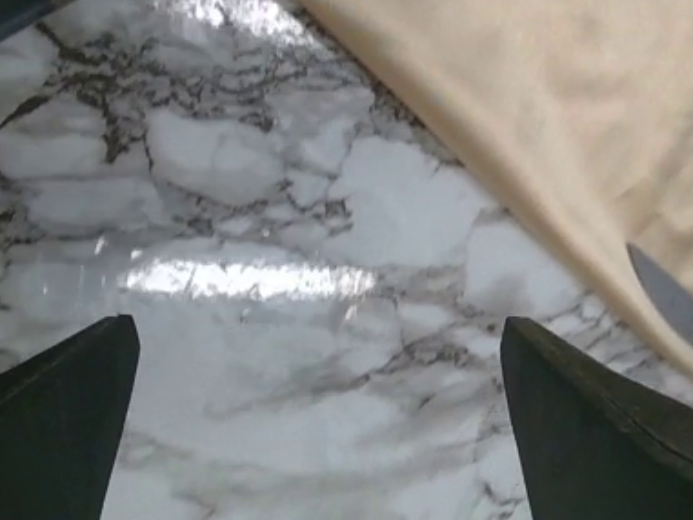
Query: Tell me how far into the scene the napkin @ (670, 110) sits, measured from the camera. Answer in a sentence.
Result: It's roughly 10.6 inches from the lens.
Query: Estimate how far from the lens the spot at (104, 195) is. Answer in a sentence.
Result: The depth is 7.2 inches.
Query: Judge whether the spot at (70, 271) lies more than 4 inches away from the camera. True or false?
Result: True.
Query: Of the spot at (164, 440) and the spot at (495, 391), is the latter farther from the camera? True or false?
Result: True.
Query: what depth is the spot at (411, 219) at
Answer in a sentence.
Result: Its depth is about 9.1 inches.
Query: Give the depth of the spot at (57, 331) relative to the camera. Answer in a sentence.
Result: It's roughly 7.4 inches from the lens.
Query: Tell me the distance from the viewpoint to the spot at (468, 37). Answer in a sentence.
Result: I'd say 8.5 inches.
